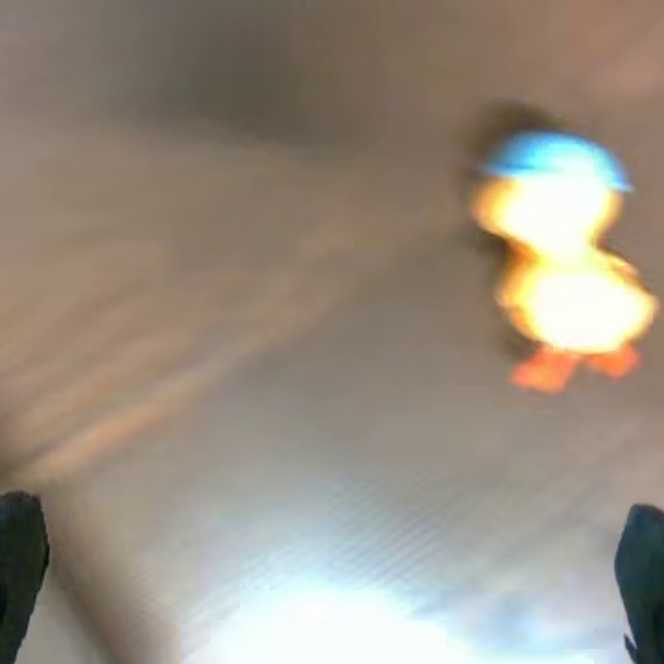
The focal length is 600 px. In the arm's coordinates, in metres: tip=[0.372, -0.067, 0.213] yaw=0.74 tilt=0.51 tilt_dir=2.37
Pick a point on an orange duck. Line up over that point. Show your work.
Orange duck: pixel (563, 268)
Spot straight below the gripper: (340, 431)
Offset right in the picture ≈ 0.107 m
Offset up in the picture ≈ 0.080 m
Picture right, in the arm's axes = (cos(yaw), sin(yaw)) = (cos(0.74), sin(0.74)) = (0.738, 0.674)
Picture up, in the arm's axes = (-sin(yaw), cos(yaw)) = (-0.674, 0.738)
Move = offset right × picture right + offset up × picture up = 0.107 × (0.738, 0.674) + 0.080 × (-0.674, 0.738) = (0.025, 0.131) m
Target = tip + move = (0.372, -0.067) + (0.025, 0.131) = (0.397, 0.064) m
Distance to move = √(0.025² + 0.131²) = 0.133 m
Lined up already (within 0.02 m)? 0.133 ≥ 0.02, so no
